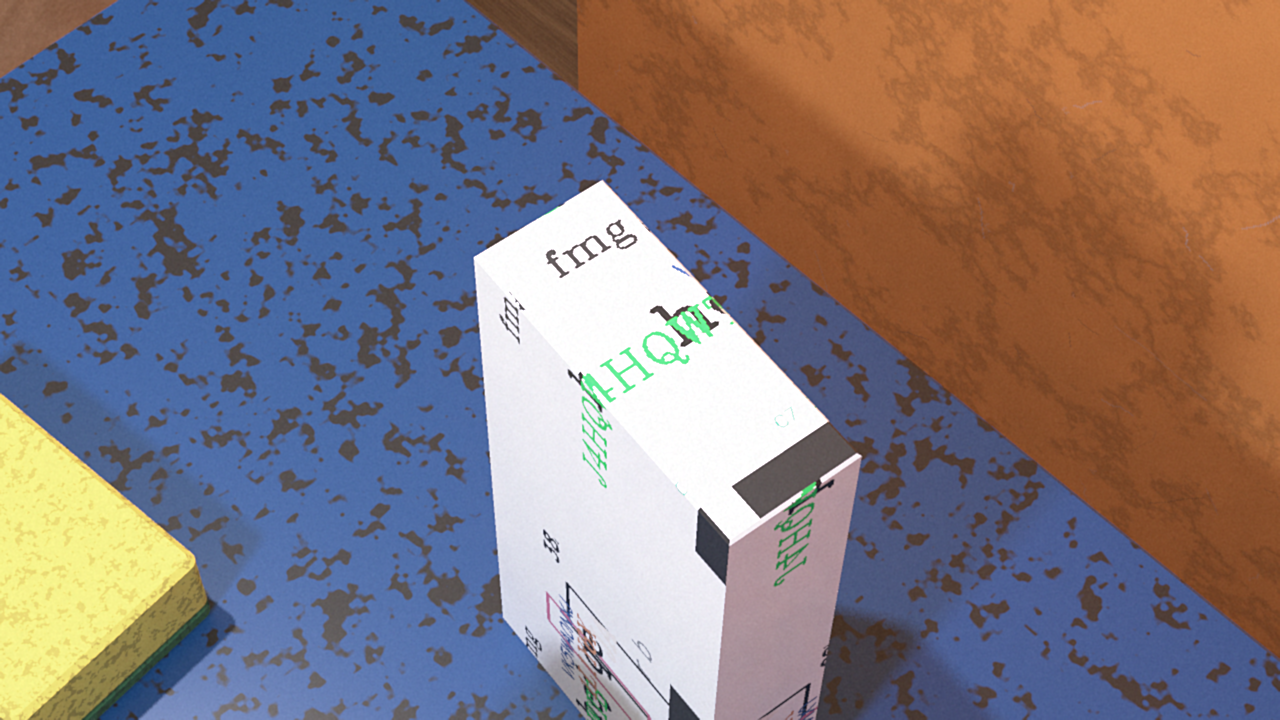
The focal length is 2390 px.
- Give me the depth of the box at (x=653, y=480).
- Around 52.6 centimeters
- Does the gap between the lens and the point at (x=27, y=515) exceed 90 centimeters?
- No
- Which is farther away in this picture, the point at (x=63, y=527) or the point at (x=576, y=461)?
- The point at (x=63, y=527)
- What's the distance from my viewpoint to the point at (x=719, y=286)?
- Around 76.8 centimeters
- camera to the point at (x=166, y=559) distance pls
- Around 67.4 centimeters
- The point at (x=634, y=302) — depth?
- Around 54.1 centimeters
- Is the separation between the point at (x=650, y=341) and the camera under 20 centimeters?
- No
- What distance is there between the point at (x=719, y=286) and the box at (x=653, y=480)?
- Around 24.8 centimeters
